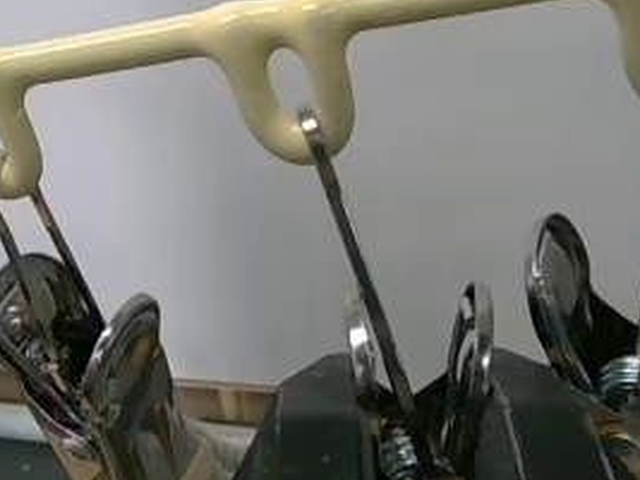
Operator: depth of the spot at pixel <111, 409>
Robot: I'd say 12.5cm.
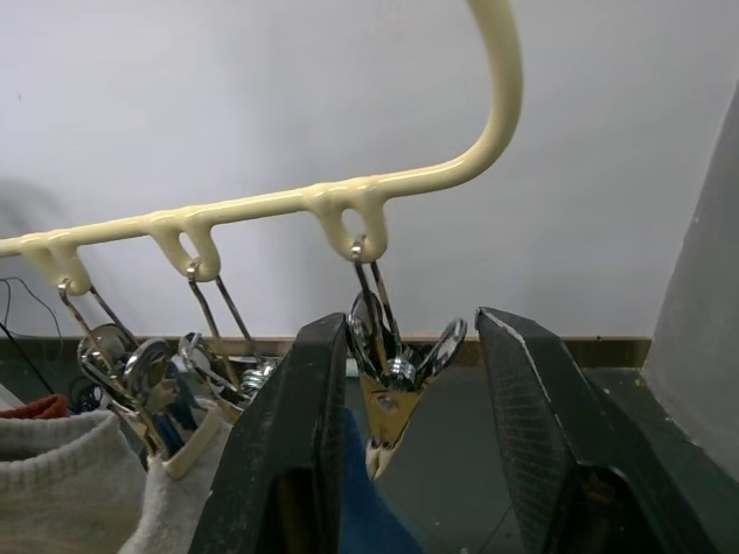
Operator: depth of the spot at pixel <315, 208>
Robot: I'd say 10.4cm.
